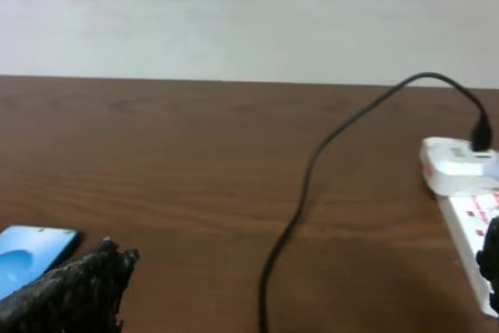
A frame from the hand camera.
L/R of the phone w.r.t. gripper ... Left.
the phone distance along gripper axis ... 16.3 centimetres.
